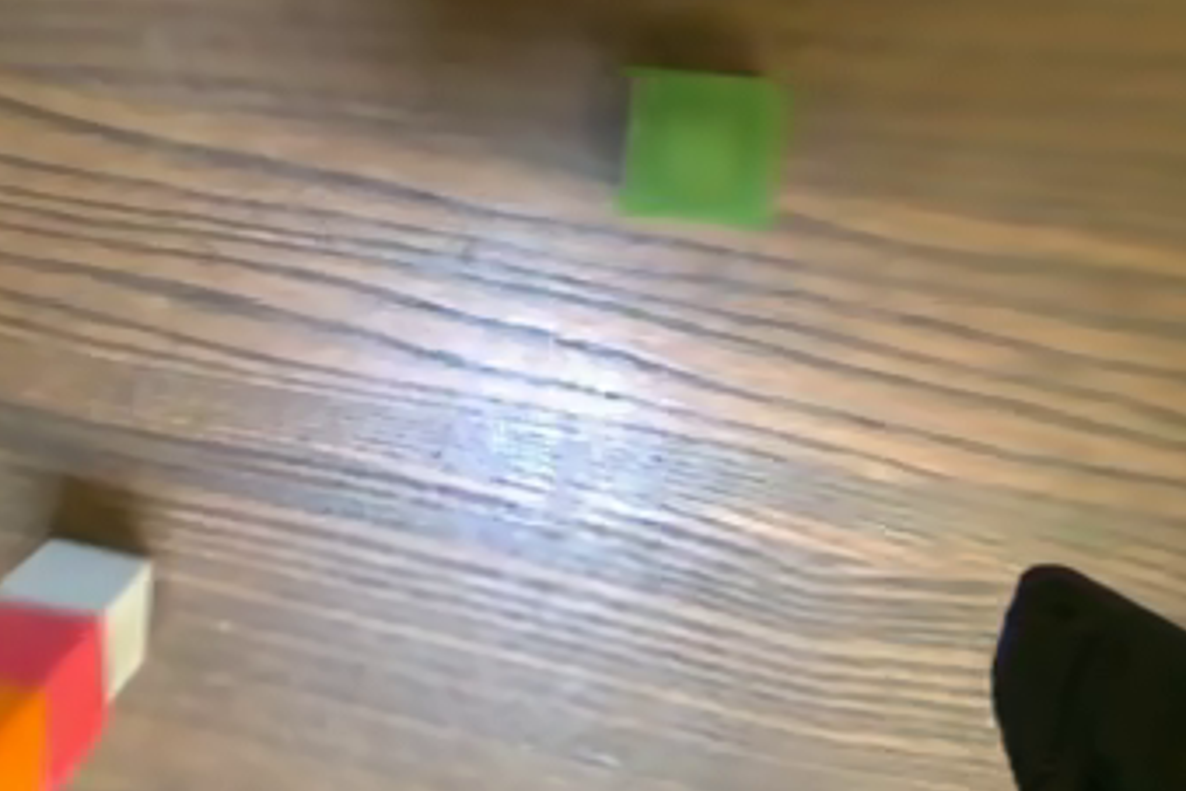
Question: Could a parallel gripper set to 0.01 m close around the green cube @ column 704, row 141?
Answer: Nope

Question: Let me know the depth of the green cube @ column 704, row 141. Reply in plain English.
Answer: That's 0.208 m.

